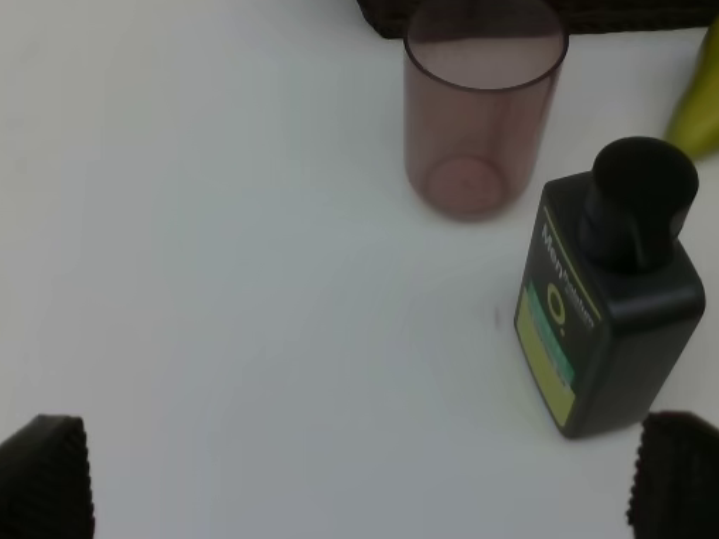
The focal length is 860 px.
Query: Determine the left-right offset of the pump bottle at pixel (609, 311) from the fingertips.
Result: Right by 8.1 cm.
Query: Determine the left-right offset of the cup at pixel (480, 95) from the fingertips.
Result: Right by 5.2 cm.
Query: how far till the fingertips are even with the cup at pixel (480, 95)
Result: 22.6 cm.
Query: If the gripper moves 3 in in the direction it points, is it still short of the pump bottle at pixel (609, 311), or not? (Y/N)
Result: Y.
